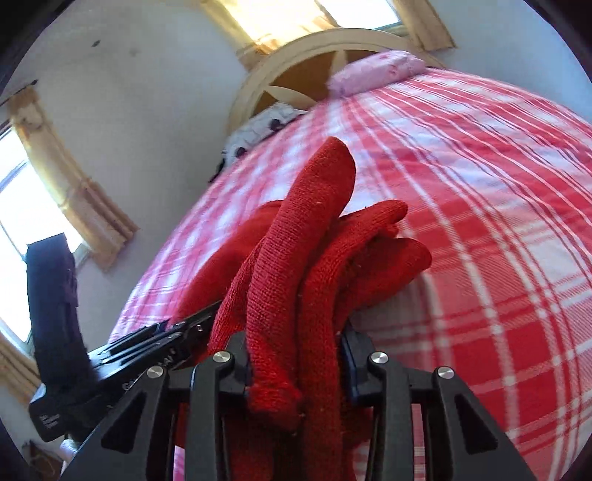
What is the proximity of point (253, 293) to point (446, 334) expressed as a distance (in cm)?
13.7

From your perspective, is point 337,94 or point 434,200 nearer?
point 434,200

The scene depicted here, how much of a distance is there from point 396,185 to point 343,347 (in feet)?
0.873

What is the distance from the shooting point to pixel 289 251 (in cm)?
9.8

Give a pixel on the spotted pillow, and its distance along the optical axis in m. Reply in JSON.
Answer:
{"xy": [258, 129], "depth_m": 1.197}

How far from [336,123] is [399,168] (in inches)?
19.58

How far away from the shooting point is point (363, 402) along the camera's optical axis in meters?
0.063

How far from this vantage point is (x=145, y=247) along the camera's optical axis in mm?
1417

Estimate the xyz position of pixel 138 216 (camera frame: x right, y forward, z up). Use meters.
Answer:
(-1.215, 1.411, 0.293)

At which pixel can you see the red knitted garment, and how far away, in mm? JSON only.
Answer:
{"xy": [310, 236], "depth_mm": 103}

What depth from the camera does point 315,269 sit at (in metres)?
0.100

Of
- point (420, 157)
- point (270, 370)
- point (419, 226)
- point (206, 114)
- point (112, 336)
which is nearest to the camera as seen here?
point (270, 370)

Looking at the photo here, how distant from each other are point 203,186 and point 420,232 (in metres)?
2.285

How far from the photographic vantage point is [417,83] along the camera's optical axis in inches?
25.57

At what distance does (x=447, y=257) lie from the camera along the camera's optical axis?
17.1 centimetres

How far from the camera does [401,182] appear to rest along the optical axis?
28.2 cm

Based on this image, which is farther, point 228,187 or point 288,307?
point 228,187

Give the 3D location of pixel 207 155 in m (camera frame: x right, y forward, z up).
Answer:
(-0.850, 1.860, 0.930)

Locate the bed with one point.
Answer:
[499,229]

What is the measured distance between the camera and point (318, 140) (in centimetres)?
63.3
